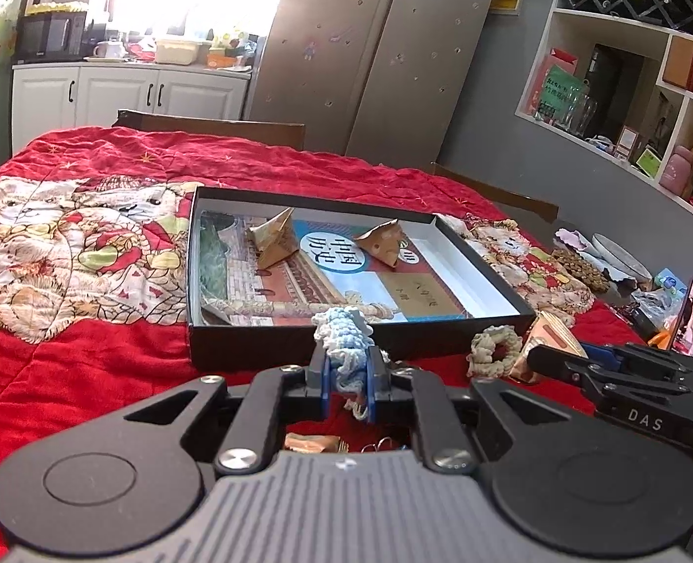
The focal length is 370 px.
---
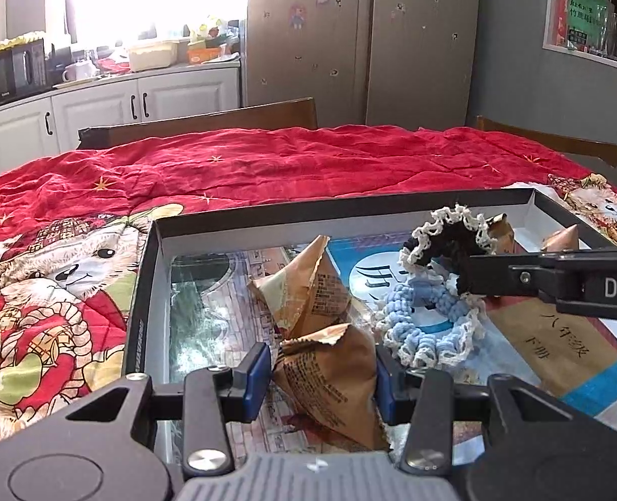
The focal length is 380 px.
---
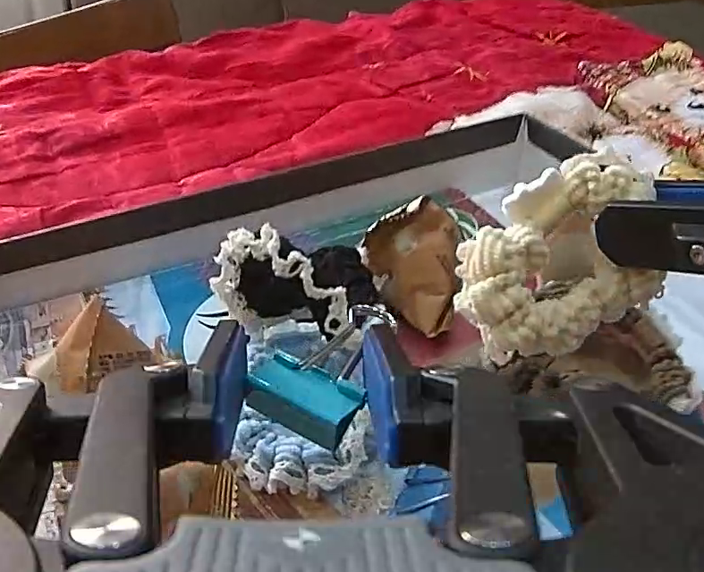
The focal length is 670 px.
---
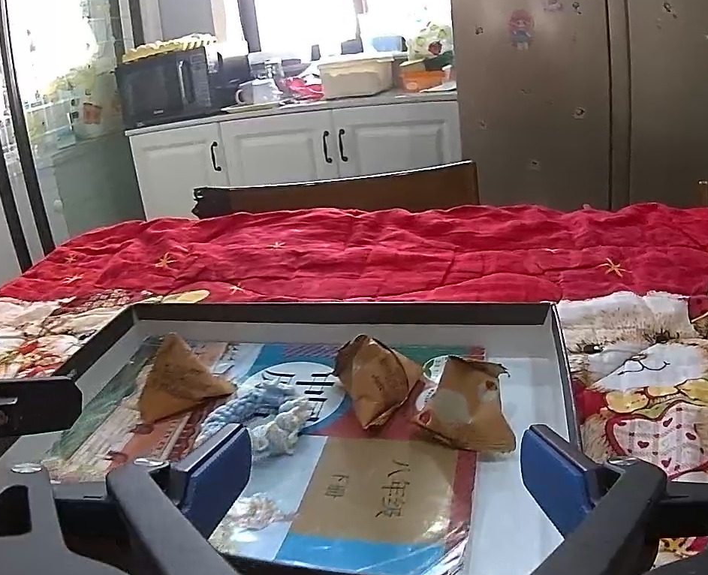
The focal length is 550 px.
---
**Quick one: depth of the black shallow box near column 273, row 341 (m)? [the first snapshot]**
0.23 m

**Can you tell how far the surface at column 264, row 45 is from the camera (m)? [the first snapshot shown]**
1.19 m

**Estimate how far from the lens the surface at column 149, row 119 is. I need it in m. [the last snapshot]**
2.10 m

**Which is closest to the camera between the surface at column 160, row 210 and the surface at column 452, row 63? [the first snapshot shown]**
The surface at column 160, row 210

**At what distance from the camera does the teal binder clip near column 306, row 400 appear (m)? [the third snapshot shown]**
0.14 m

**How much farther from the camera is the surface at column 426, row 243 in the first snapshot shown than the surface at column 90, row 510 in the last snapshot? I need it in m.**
0.41 m

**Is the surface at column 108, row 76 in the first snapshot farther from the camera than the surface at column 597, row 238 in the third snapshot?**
Yes

